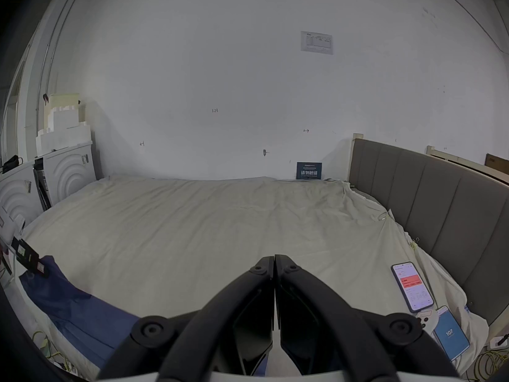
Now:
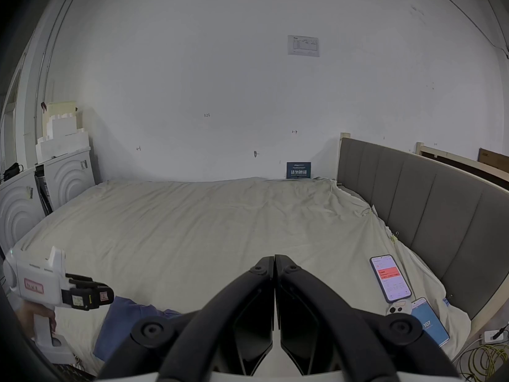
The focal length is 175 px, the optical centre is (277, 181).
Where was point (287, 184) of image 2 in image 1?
[298, 185]
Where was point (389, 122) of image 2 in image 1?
[401, 124]
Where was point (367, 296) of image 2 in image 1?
[389, 305]
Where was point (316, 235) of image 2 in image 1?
[334, 240]
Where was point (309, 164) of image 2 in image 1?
[320, 165]
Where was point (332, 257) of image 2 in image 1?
[353, 265]
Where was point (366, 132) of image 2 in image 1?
[378, 134]
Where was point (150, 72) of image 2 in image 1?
[156, 65]
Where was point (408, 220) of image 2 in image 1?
[428, 226]
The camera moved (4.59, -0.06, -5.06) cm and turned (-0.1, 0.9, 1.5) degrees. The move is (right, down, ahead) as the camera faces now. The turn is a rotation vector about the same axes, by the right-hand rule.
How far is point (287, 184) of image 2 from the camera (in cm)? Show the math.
Same point in image 1: (298, 185)
Lens distortion: small
Without the rotation = (298, 185) rotated by (0.1, -0.9, -1.5) degrees = (295, 184)
Shift in x = 295 − 287 = 8 px, too small to triangulate
Depth by eye ≈ 110.4 cm
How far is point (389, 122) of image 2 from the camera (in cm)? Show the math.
Same point in image 1: (401, 124)
Lens distortion: too large to triangulate
Depth by eye ≈ 117.2 cm
